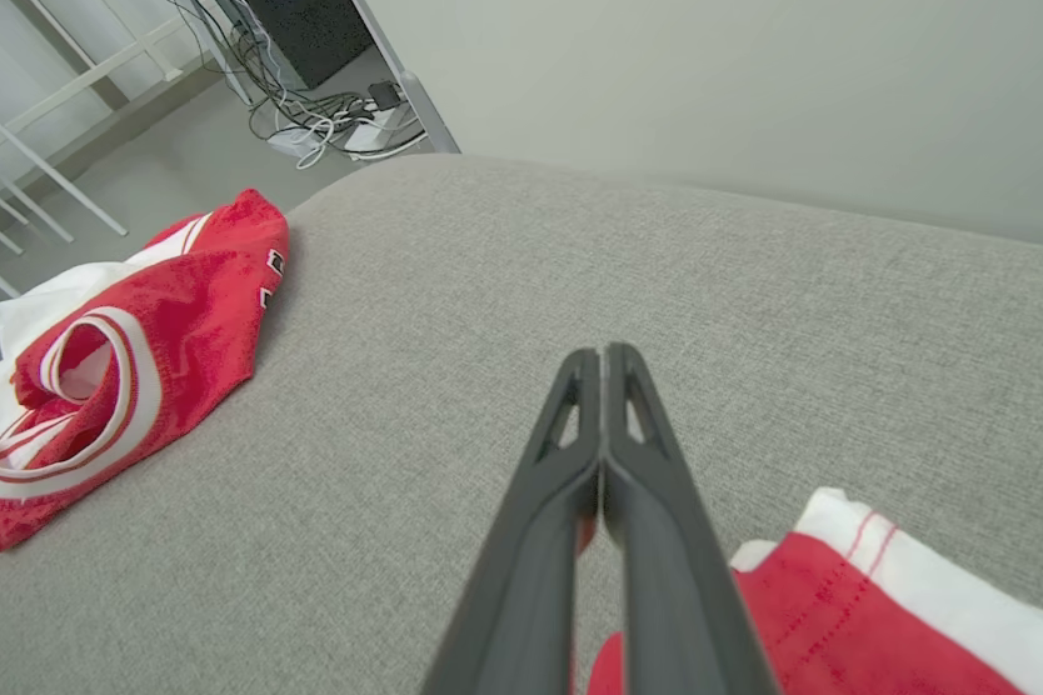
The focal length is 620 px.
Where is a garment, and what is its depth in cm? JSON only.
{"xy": [125, 373], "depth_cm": 27.3}
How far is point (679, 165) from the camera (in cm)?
74.1
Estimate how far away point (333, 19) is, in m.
1.849
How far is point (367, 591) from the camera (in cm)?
20.1
